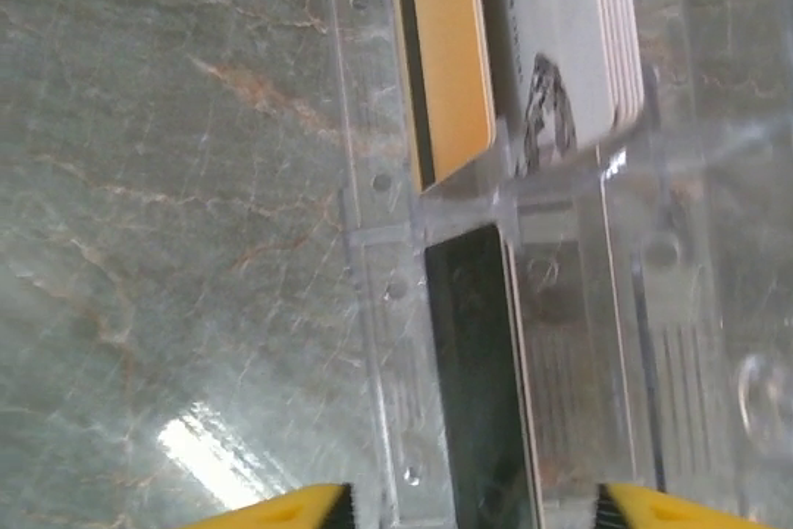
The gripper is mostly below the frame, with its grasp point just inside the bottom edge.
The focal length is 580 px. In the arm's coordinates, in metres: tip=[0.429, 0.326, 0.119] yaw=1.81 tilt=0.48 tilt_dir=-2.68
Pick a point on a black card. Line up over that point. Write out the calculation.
Black card: pixel (482, 432)
Spot straight below the gripper: (493, 453)
Offset right in the image ≈ -0.003 m
Offset up in the image ≈ 0.003 m
Image right, in the arm's axes = (cos(yaw), sin(yaw)) = (cos(1.81), sin(1.81)) = (-0.237, 0.972)
Image up, in the arm's axes = (-sin(yaw), cos(yaw)) = (-0.972, -0.237)
Move = offset right * image right + offset up * image up = -0.003 * (-0.237, 0.972) + 0.003 * (-0.972, -0.237) = (-0.002, -0.004) m
Target = tip + move = (0.429, 0.326) + (-0.002, -0.004) = (0.427, 0.322) m
Distance to move = sqrt((-0.002)^2 + (-0.004)^2) = 0.004 m
Lined up to begin with (within 0.02 m)? 0.004 < 0.02, so yes
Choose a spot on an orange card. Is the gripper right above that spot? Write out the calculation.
Orange card: pixel (445, 65)
Spot straight below the gripper: (493, 453)
Offset right in the image ≈ -0.011 m
Offset up in the image ≈ 0.089 m
Image right, in the arm's axes = (cos(yaw), sin(yaw)) = (cos(1.81), sin(1.81)) = (-0.237, 0.972)
Image up, in the arm's axes = (-sin(yaw), cos(yaw)) = (-0.972, -0.237)
Move = offset right * image right + offset up * image up = -0.011 * (-0.237, 0.972) + 0.089 * (-0.972, -0.237) = (-0.084, -0.032) m
Target = tip + move = (0.429, 0.326) + (-0.084, -0.032) = (0.345, 0.294) m
Distance to move = sqrt((-0.084)^2 + (-0.032)^2) = 0.090 m
Lined up (within 0.02 m)? 0.090 >= 0.02, so no
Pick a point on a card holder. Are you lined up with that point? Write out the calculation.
Card holder: pixel (702, 315)
Spot straight below the gripper: (493, 453)
Offset right in the image ≈ 0.063 m
Offset up in the image ≈ 0.029 m
Image right, in the arm's axes = (cos(yaw), sin(yaw)) = (cos(1.81), sin(1.81)) = (-0.237, 0.972)
Image up, in the arm's axes = (-sin(yaw), cos(yaw)) = (-0.972, -0.237)
Move = offset right * image right + offset up * image up = 0.063 * (-0.237, 0.972) + 0.029 * (-0.972, -0.237) = (-0.043, 0.054) m
Target = tip + move = (0.429, 0.326) + (-0.043, 0.054) = (0.386, 0.380) m
Distance to move = sqrt((-0.043)^2 + 0.054^2) = 0.069 m
Lined up (within 0.02 m)? 0.069 >= 0.02, so no
